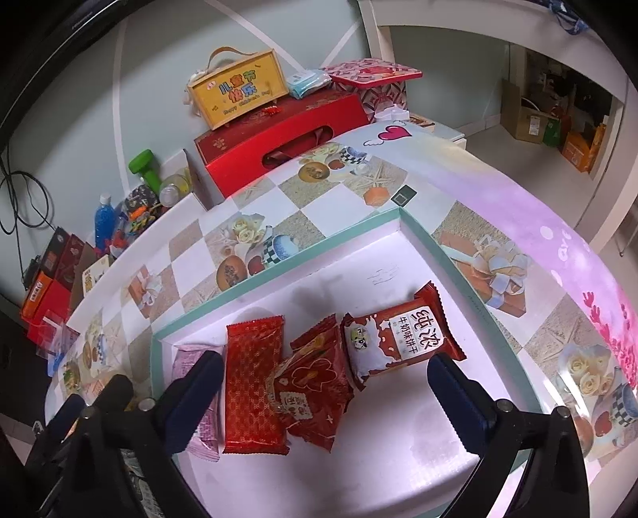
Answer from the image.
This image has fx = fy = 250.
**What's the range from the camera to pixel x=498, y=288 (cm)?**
~16.9 cm

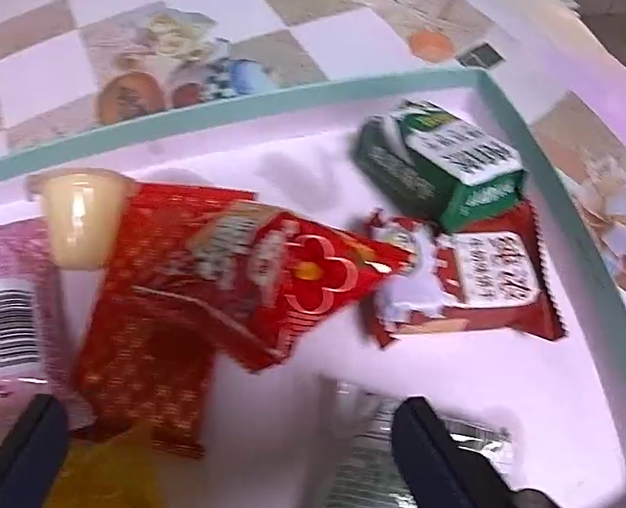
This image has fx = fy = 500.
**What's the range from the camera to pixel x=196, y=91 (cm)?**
~26.4 cm

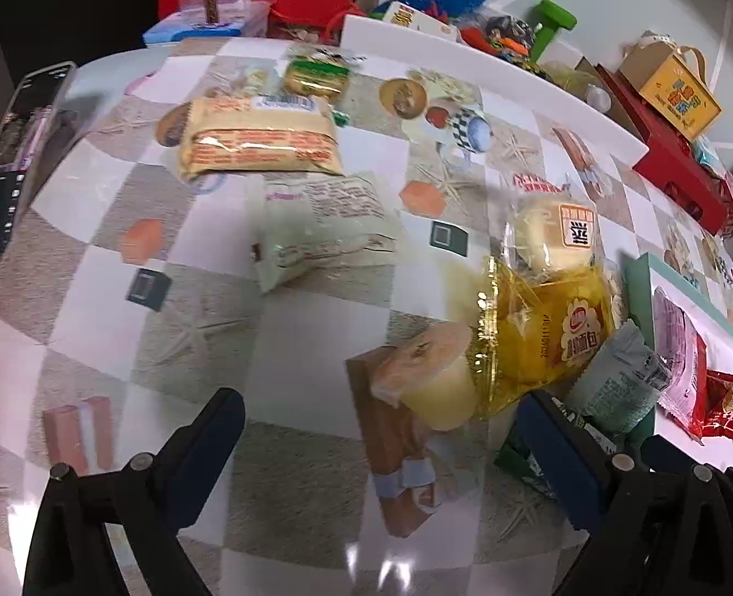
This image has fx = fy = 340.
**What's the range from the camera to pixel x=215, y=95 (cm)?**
~21.1 cm

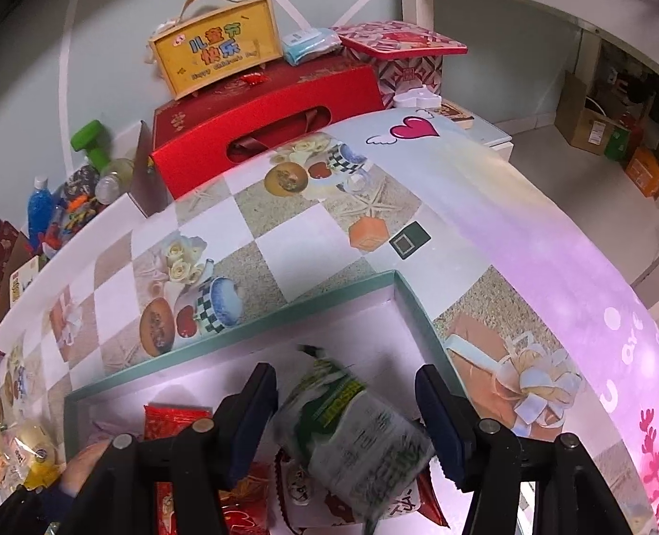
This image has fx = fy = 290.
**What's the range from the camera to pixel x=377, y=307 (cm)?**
~17.9 cm

